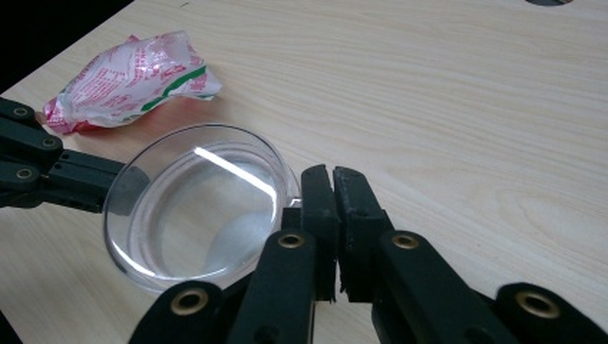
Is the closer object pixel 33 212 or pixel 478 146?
pixel 478 146

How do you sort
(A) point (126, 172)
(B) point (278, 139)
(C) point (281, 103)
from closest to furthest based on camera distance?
1. (A) point (126, 172)
2. (B) point (278, 139)
3. (C) point (281, 103)

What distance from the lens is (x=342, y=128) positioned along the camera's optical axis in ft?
0.883

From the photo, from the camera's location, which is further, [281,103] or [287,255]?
[281,103]

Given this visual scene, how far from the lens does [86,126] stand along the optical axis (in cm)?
31.8

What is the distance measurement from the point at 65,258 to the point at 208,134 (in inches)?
7.90

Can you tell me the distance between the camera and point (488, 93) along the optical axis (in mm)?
261

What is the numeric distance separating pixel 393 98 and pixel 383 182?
0.089 meters

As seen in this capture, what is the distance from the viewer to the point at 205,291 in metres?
0.059

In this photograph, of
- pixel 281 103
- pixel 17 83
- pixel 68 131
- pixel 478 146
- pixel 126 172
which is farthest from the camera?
pixel 17 83

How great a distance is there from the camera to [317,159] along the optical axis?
25.6 cm

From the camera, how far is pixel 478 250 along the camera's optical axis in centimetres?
19.4

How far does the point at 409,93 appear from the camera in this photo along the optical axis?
0.909 feet

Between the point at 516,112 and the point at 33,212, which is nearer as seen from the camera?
the point at 516,112

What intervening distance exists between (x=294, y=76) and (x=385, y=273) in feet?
0.918

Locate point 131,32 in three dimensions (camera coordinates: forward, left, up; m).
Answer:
(0.441, 0.245, 0.201)

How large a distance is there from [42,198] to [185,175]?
69 mm

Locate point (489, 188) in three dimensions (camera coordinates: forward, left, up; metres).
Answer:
(0.215, -0.130, -0.011)

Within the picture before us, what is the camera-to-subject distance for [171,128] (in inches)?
12.17

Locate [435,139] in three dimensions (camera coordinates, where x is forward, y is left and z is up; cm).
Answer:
(24.5, -10.5, 2.6)

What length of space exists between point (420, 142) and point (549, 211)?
95 millimetres

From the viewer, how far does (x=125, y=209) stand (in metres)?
0.122

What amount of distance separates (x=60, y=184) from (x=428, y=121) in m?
0.248
